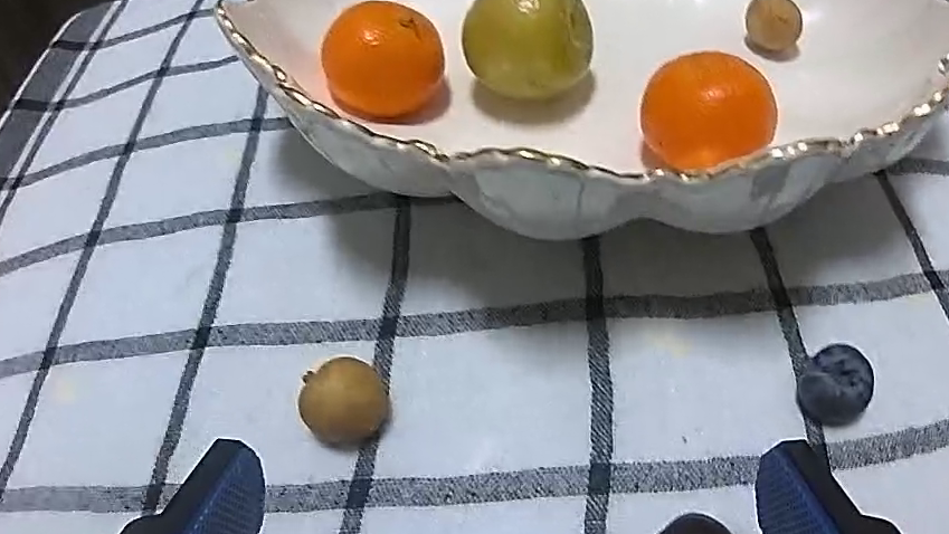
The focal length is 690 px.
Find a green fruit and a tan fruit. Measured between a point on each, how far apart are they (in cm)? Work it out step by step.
Green fruit: at (527, 35), depth ~ 22.5 cm
Tan fruit: at (344, 400), depth ~ 16.9 cm
Gap in the image plane ~ 12.2 cm
Depth gap = 22.5 - 16.9 = 5.6 cm
Distance = sqrt(gap in the image plane**2 + depth gap**2) = sqrt(12.2**2 + 5.6**2) = 13.4 cm
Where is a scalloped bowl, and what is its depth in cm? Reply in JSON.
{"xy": [825, 175], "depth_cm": 16.2}
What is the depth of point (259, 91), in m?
0.28
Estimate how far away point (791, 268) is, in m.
0.21
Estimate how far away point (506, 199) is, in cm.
16.4
